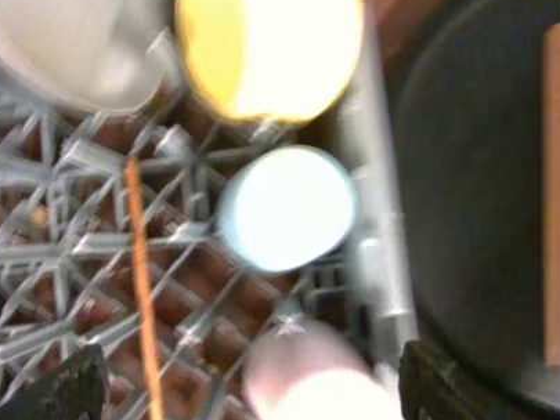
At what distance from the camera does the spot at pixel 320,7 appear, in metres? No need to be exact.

0.22 m.

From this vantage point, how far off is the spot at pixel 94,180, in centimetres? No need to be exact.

Close to 31 cm.

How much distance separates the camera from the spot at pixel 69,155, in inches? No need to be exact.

12 in.

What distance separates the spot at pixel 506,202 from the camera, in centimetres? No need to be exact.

I'd estimate 33 cm.

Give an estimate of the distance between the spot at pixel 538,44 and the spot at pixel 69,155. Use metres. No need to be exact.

Approximately 0.34 m.

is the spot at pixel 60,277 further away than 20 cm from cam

yes

